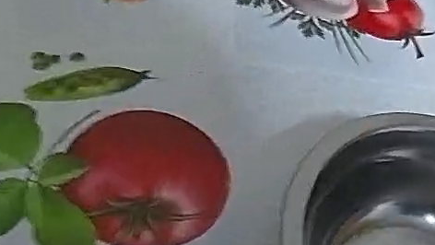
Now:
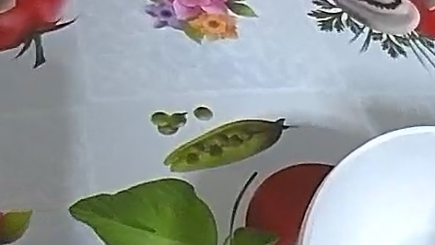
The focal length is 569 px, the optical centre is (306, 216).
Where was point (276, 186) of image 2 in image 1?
out of view
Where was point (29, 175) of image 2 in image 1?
hidden
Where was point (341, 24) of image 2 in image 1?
out of view
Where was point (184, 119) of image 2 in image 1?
out of view
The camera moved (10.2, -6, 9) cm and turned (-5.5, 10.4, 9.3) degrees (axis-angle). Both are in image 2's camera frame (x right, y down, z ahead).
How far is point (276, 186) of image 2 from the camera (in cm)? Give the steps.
Same point in image 1: out of view, so can't triangulate
Depth ≈ 22.1 cm
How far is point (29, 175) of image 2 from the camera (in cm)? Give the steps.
Same point in image 1: hidden, so can't triangulate
Depth ≈ 18.6 cm
